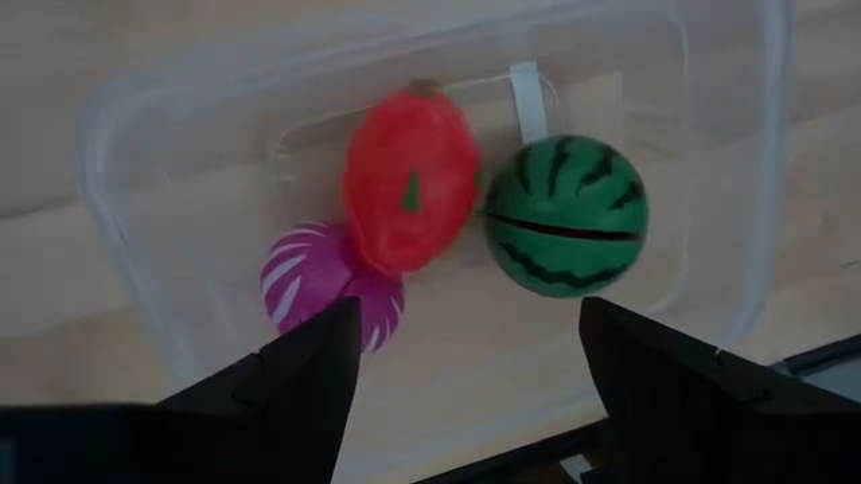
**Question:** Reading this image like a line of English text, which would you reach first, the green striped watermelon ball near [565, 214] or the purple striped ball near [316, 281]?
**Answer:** the purple striped ball

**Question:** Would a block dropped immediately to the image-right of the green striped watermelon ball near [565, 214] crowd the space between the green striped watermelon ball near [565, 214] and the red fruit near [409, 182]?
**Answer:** no

